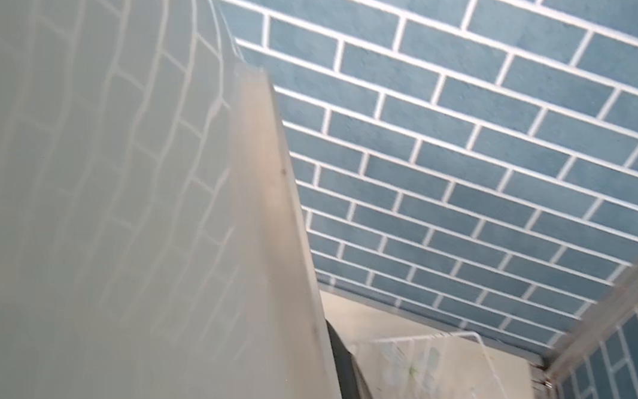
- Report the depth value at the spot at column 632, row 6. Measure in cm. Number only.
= 40.9
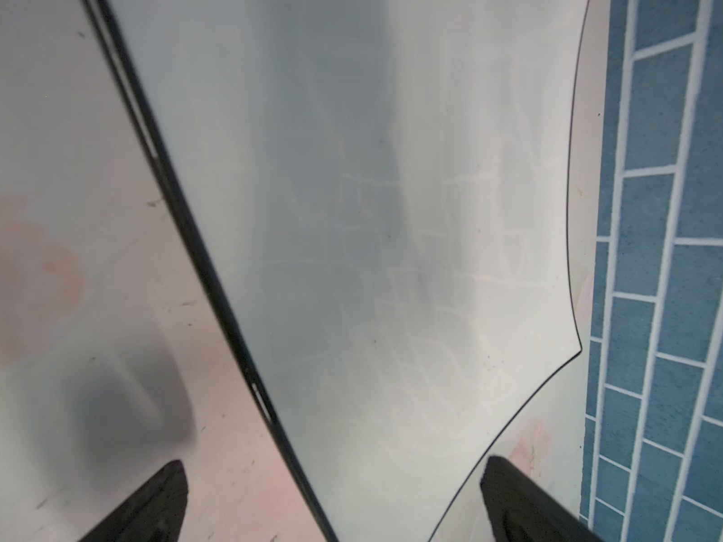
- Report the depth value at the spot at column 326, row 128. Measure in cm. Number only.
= 12.1
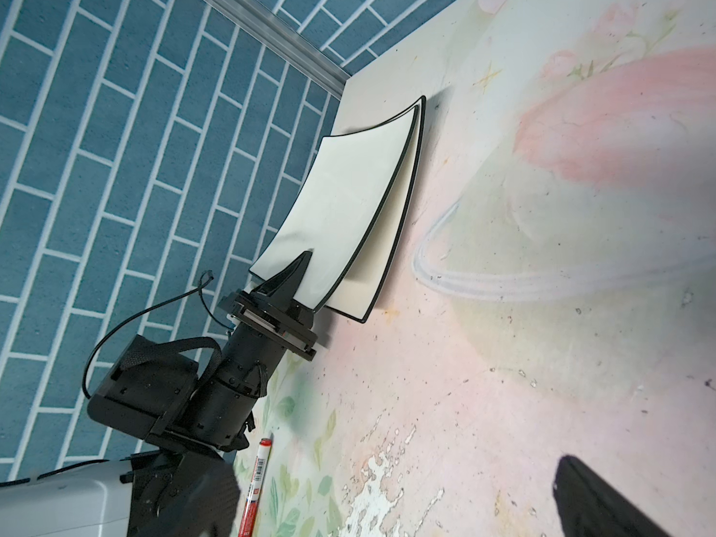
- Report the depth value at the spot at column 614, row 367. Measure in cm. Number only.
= 15.4
